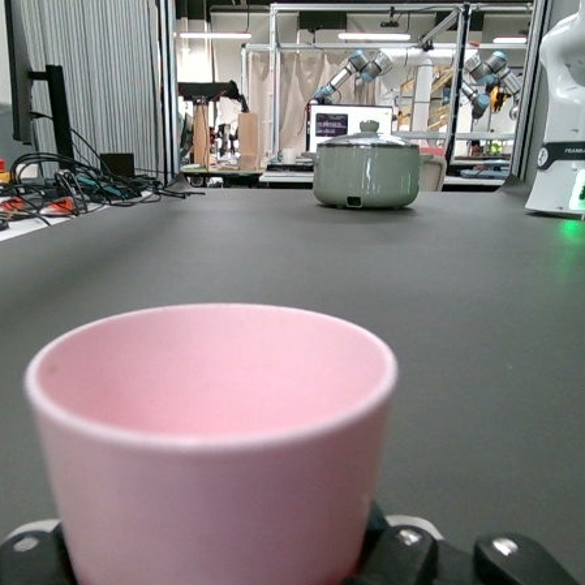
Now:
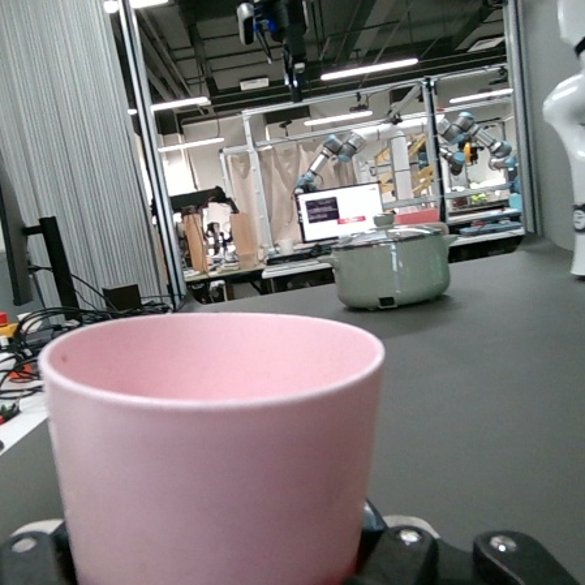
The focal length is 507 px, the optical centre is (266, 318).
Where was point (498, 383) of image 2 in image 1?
[405, 253]
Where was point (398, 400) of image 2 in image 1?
[321, 252]
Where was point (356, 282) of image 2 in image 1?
[331, 179]
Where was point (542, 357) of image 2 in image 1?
[452, 246]
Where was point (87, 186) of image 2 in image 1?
[100, 53]
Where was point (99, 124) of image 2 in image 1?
out of view
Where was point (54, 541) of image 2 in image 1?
on the gripper
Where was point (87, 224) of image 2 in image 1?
[95, 94]
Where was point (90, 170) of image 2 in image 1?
[105, 36]
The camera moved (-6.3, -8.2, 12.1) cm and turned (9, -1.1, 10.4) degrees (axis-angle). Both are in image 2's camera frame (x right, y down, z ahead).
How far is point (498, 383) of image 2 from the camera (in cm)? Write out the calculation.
In image 1: (405, 253)
Lens distortion: small
Corrected for the turn = (405, 253) rotated by (-9, 1.1, -10.4) degrees = (407, 308)
Parallax in x = 407 - 498 = -91 px
Pixels from centre = 407 - 266 = 141 px
Depth = (focal length * move right - pixels from centre * move ahead) / parallax = (507 * (-6.3) - 141 * 12.1) / (-91) = (-3194.1 - 1706.1) / (-91) = -4900.2 / (-91) = 53.8 cm
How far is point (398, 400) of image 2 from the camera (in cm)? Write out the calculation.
In image 1: (321, 252)
Lens distortion: small
Corrected for the turn = (321, 252) rotated by (-9, 1.1, -10.4) degrees = (325, 322)
Parallax in y = 322 - 400 = -78 px
Pixels from centre = 322 - 318 = 4 px
Depth = (focal length * move down - pixels from centre * move ahead) / parallax = (507 * (-8.2) - 4 * 12.1) / (-78) = (-4157.4 - 48.4) / (-78) = -4205.8 / (-78) = 53.9 cm
